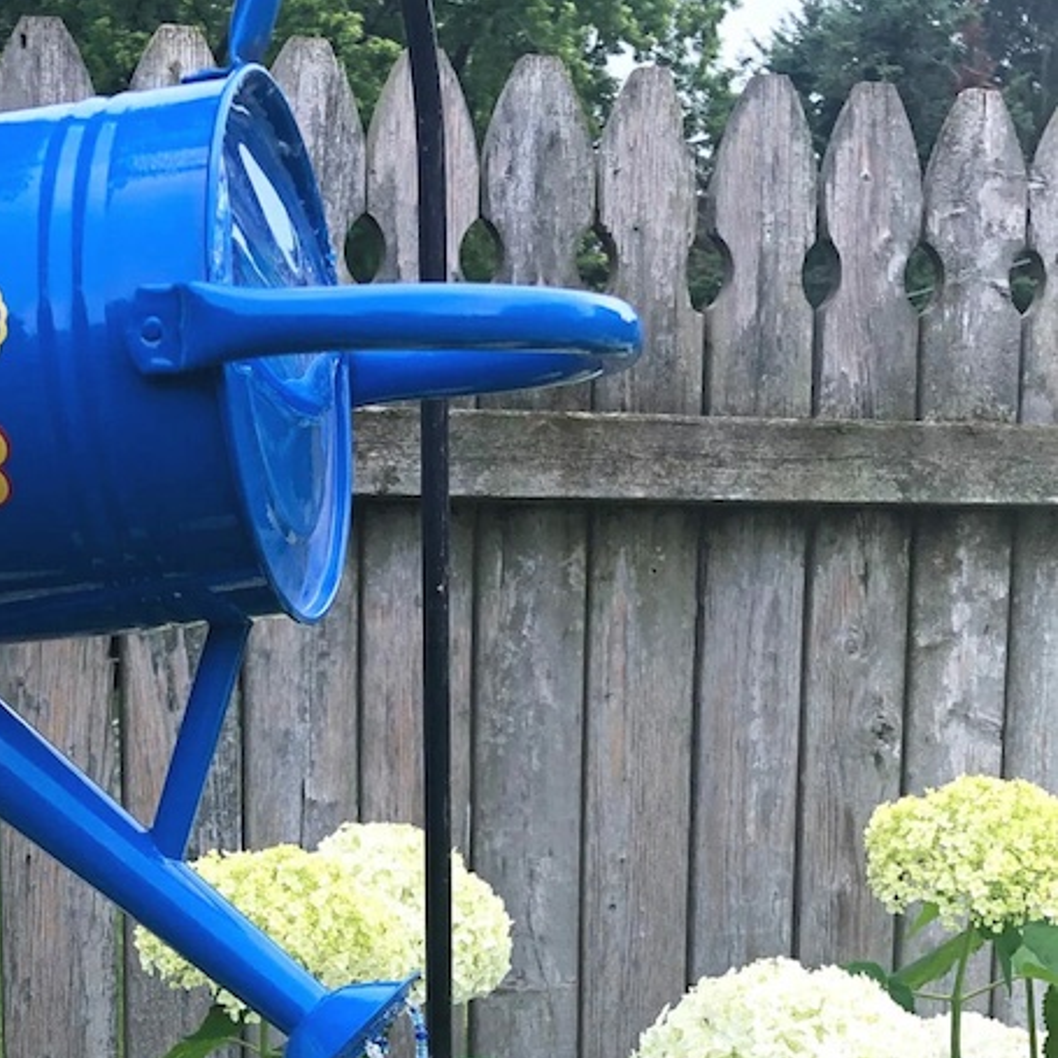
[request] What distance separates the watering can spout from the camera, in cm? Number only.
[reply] 85.3
